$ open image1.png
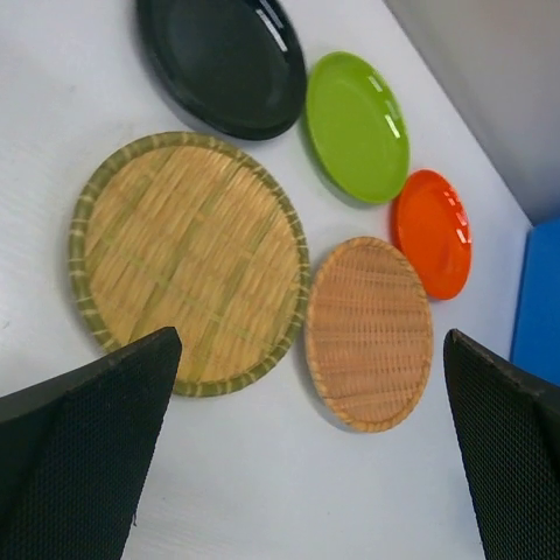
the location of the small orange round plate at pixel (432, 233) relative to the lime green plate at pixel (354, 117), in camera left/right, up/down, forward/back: 95 mm to the right, 108 mm down and 77 mm forward
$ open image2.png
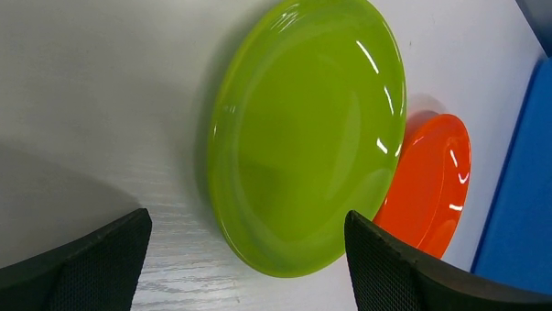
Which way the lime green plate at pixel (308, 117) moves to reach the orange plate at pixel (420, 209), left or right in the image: right.
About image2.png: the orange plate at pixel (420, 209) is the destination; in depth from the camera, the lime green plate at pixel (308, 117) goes farther
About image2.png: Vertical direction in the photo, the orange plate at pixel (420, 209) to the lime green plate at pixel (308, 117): up.
